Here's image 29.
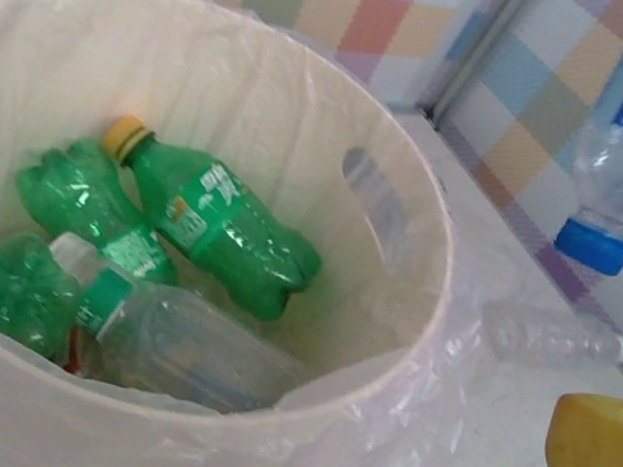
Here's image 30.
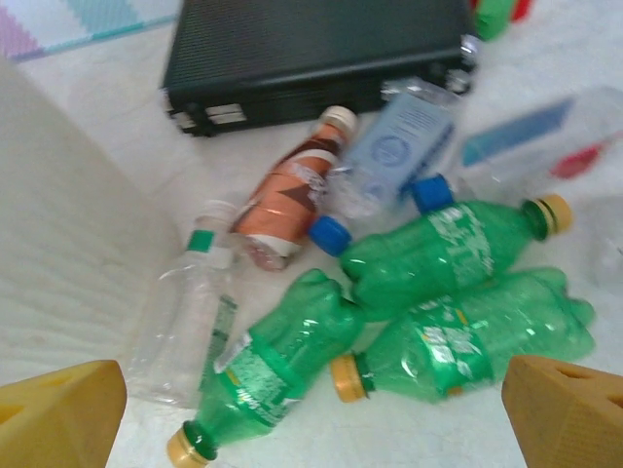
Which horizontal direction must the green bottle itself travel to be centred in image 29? right
